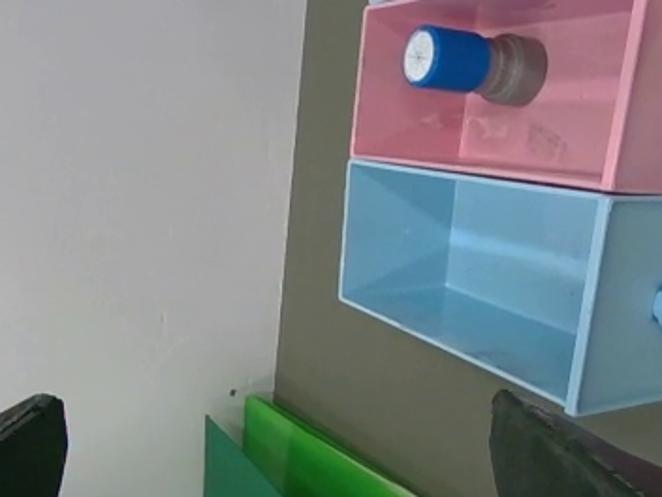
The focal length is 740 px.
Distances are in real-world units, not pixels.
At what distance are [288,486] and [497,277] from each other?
263 millimetres

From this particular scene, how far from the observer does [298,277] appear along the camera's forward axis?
0.584 m

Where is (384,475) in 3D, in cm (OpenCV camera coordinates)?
(3.4, 14.5, 46.3)

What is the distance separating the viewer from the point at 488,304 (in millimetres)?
393

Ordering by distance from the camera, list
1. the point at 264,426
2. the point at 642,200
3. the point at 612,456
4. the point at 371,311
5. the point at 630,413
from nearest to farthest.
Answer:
the point at 612,456 < the point at 642,200 < the point at 630,413 < the point at 371,311 < the point at 264,426

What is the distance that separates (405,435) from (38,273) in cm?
27.8

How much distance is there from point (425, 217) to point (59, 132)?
0.871ft

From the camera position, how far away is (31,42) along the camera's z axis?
0.487 m

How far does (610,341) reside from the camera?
0.819ft

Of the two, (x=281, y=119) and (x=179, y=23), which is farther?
(x=281, y=119)

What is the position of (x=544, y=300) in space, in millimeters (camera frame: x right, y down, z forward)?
(102, 26, 361)

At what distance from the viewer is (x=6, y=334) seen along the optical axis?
0.501m

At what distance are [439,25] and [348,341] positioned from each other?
22.7 centimetres

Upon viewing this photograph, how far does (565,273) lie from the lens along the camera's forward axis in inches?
13.78

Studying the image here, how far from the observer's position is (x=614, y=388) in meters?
0.255

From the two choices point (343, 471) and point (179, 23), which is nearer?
point (343, 471)

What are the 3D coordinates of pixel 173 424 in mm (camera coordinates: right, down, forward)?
(-126, 142, 574)

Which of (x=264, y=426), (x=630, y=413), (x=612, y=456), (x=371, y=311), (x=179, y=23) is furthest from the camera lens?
(x=264, y=426)

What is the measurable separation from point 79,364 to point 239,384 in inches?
5.27

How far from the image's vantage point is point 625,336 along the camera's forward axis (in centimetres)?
25.3

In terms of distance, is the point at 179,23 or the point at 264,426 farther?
the point at 264,426

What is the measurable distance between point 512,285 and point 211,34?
0.303 meters

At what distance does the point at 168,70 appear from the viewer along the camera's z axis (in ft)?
1.762
